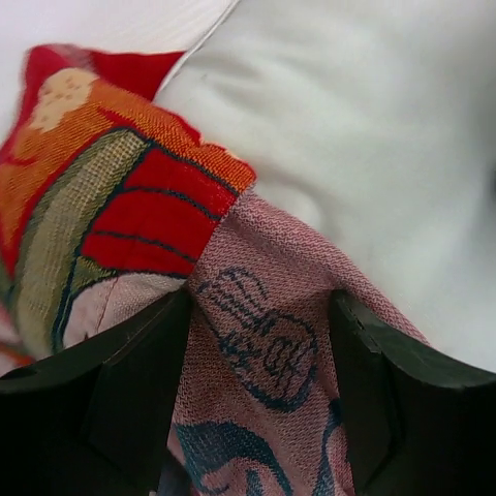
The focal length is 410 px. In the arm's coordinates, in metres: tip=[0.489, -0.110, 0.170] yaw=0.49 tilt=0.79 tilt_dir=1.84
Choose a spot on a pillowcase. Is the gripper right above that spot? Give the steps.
Pillowcase: at (250, 341)
Going straight down, the gripper lands at: (257, 297)
Gap right in the image ≈ -0.005 m
Gap up in the image ≈ -0.013 m
Image right, in the arm's axes = (cos(yaw), sin(yaw)) = (cos(0.49), sin(0.49)) = (0.882, 0.471)
Image up, in the arm's axes = (-sin(yaw), cos(yaw)) = (-0.471, 0.882)
Move = gap right × image right + gap up × image up = -0.005 × (0.882, 0.471) + (-0.013) × (-0.471, 0.882) = (0.002, -0.014) m
New position = tip + move = (0.489, -0.110) + (0.002, -0.014) = (0.491, -0.124) m
Length of the move = √(0.002² + (-0.014)²) = 0.014 m
Lined up (within 0.02 m)? 0.014 < 0.02, so yes
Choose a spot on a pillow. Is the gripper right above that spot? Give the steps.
Pillow: at (405, 155)
Going straight down, the gripper lands at: (257, 297)
Gap right in the image ≈ 0.069 m
Gap up in the image ≈ 0.056 m
Image right, in the arm's axes = (cos(yaw), sin(yaw)) = (cos(0.49), sin(0.49)) = (0.882, 0.471)
Image up, in the arm's axes = (-sin(yaw), cos(yaw)) = (-0.471, 0.882)
Move = gap right × image right + gap up × image up = 0.069 × (0.882, 0.471) + 0.056 × (-0.471, 0.882) = (0.034, 0.082) m
New position = tip + move = (0.489, -0.110) + (0.034, 0.082) = (0.523, -0.028) m
Length of the move = √(0.034² + 0.082²) = 0.089 m
Lined up (within 0.02 m)? 0.089 ≥ 0.02, so no
